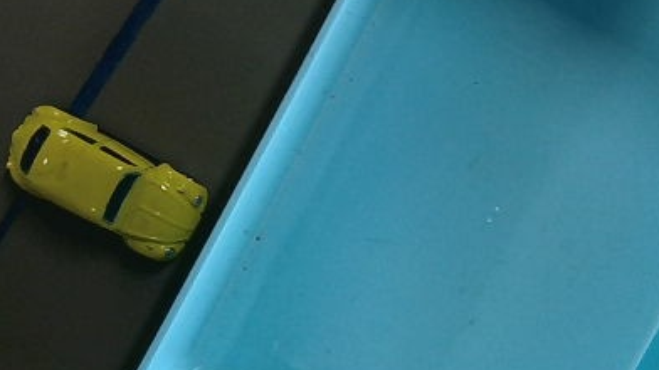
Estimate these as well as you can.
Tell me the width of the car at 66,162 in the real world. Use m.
0.042 m.
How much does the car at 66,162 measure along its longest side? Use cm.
10.6 cm.
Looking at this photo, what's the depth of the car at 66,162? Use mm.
390 mm.
